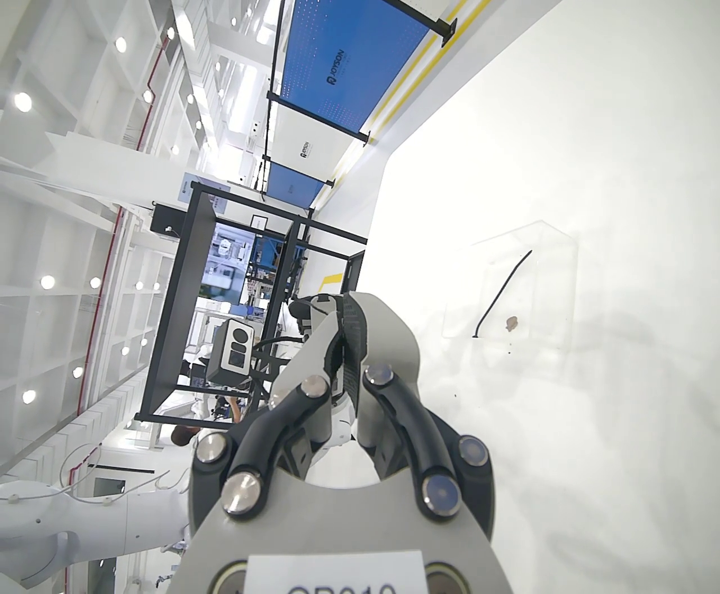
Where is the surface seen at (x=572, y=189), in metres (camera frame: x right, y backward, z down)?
(0.186, -0.212, -0.098)

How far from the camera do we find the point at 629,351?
0.16 meters

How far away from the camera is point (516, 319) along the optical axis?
0.24 m

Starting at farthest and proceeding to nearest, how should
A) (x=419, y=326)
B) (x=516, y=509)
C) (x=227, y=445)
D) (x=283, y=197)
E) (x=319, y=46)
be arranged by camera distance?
(x=283, y=197) → (x=319, y=46) → (x=419, y=326) → (x=516, y=509) → (x=227, y=445)

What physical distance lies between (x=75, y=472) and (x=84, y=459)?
0.20 m

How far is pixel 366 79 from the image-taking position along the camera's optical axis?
205.9 cm

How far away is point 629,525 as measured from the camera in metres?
0.14

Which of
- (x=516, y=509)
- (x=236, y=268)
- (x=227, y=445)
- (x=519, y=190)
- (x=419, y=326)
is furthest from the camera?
(x=236, y=268)

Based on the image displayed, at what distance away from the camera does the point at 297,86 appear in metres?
2.23

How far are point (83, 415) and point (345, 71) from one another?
5.64 metres

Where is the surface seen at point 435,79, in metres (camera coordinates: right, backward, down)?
(0.587, -1.742, -1.577)

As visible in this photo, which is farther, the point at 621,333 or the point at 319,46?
the point at 319,46

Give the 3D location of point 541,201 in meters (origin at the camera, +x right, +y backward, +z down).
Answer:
(0.177, -0.237, -0.096)

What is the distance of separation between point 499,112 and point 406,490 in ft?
1.36

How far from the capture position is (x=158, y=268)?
4779 millimetres

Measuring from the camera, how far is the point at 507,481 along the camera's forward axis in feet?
0.71

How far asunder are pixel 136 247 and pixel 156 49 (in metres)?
3.07

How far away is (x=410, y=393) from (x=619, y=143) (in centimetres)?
26.0

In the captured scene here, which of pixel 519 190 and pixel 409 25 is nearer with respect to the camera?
pixel 519 190

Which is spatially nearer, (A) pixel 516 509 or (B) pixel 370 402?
(B) pixel 370 402

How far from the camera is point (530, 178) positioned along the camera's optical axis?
252 millimetres

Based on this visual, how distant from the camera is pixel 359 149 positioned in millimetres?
3018

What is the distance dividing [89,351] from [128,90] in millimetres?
3903
